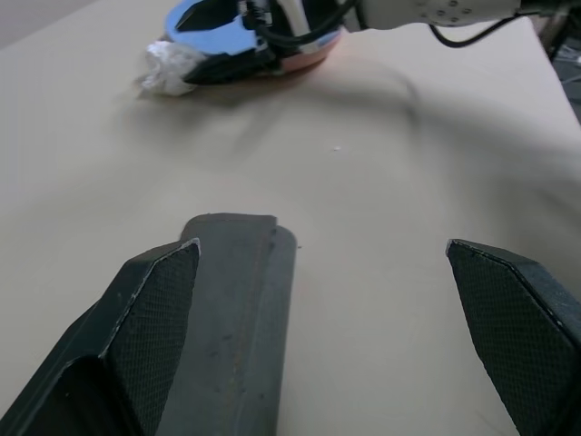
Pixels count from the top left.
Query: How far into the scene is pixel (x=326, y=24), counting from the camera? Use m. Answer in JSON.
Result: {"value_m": 0.259}
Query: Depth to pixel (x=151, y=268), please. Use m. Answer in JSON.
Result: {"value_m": 0.073}
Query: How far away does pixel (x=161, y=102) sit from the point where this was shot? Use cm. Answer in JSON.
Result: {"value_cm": 33.2}
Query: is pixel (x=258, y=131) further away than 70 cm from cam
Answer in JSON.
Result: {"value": false}
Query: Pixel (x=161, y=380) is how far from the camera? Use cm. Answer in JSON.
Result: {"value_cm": 7.3}
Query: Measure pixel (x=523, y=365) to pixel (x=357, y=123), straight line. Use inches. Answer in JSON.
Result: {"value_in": 10.3}
